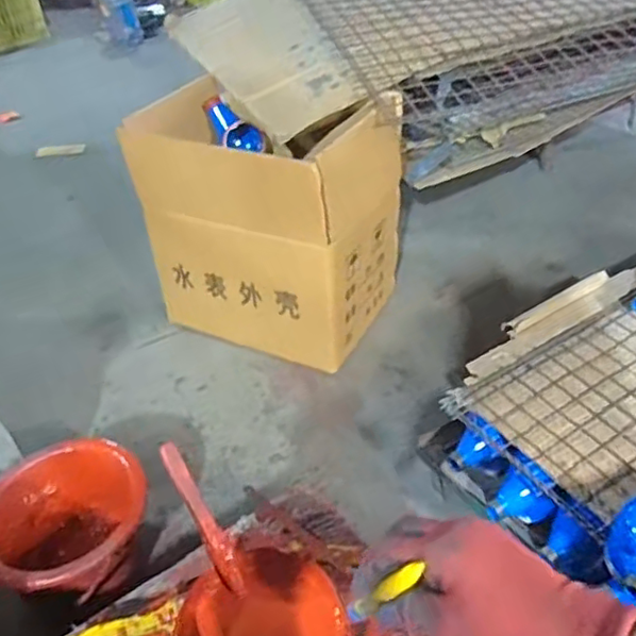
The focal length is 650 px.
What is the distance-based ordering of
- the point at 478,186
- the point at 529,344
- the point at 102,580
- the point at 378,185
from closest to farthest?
the point at 102,580 → the point at 529,344 → the point at 378,185 → the point at 478,186

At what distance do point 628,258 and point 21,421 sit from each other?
4.551 feet

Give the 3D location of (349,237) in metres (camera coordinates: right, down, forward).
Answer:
(0.056, -0.142, 1.142)

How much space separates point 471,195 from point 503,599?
154.0 cm

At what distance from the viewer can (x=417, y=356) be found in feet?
4.218

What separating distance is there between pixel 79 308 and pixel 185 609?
113.2 cm

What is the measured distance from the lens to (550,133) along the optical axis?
1.654m

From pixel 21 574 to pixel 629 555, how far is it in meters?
0.692

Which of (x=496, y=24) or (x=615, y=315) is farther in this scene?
(x=496, y=24)

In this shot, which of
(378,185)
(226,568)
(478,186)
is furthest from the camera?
(478,186)

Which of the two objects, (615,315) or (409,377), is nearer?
(615,315)

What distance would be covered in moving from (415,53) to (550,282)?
1.907 ft

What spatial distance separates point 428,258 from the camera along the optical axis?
173.8 centimetres

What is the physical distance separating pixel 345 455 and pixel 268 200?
0.453 metres

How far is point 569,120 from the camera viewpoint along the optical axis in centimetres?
166.3

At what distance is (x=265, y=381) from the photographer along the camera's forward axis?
125.4 centimetres

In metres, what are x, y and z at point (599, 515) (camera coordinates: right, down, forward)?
(0.325, 0.228, 0.752)

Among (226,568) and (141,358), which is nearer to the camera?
(226,568)

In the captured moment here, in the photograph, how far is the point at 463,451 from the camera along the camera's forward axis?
866mm

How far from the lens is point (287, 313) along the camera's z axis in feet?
3.961

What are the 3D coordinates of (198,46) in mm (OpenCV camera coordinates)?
(-257, -583, 1375)

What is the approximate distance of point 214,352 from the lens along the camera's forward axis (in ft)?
4.379

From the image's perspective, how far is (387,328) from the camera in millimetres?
1402
